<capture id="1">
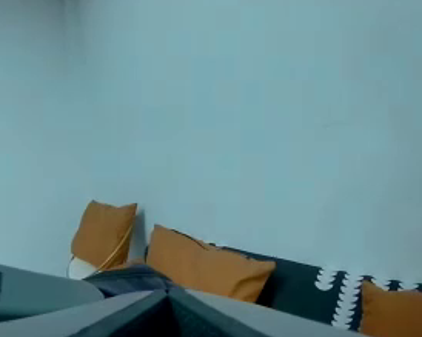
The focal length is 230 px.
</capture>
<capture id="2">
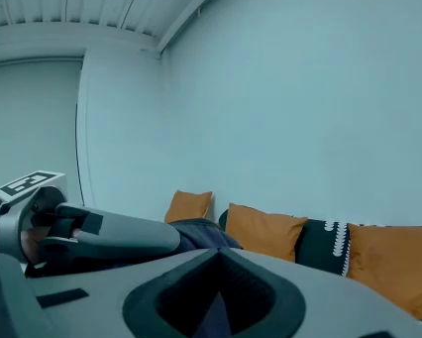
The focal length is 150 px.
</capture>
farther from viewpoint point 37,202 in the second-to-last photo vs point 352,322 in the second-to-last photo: point 37,202 in the second-to-last photo
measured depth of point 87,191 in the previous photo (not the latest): 157 cm
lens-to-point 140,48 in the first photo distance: 100 cm
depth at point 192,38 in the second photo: 142 cm
